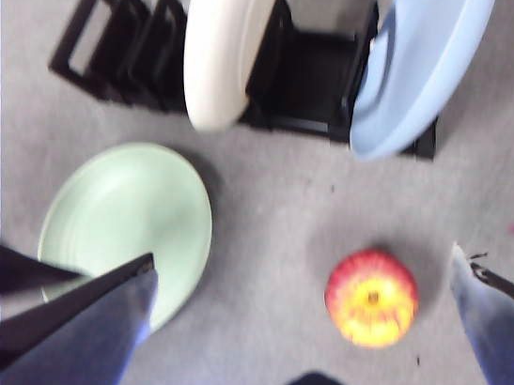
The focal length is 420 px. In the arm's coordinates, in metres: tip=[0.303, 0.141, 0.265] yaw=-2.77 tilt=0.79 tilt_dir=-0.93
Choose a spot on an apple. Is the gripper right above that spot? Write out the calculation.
Apple: pixel (372, 298)
Going straight down, the gripper lands at: (373, 314)
Offset right in the picture ≈ 0.000 m
Offset up in the picture ≈ 0.012 m
Picture right, in the arm's axes = (cos(yaw), sin(yaw)) = (cos(-2.77), sin(-2.77)) = (-0.932, -0.363)
Picture up, in the arm's axes = (-sin(yaw), cos(yaw)) = (0.363, -0.932)
Move = offset right * picture right + offset up * picture up = 0.000 * (-0.932, -0.363) + 0.012 * (0.363, -0.932) = (0.004, -0.011) m
Target = tip + move = (0.303, 0.141) + (0.004, -0.011) = (0.307, 0.130) m
Distance to move = sqrt(0.004^2 + (-0.011)^2) = 0.012 m
Lined up (within 0.02 m)? 0.012 < 0.02, so yes
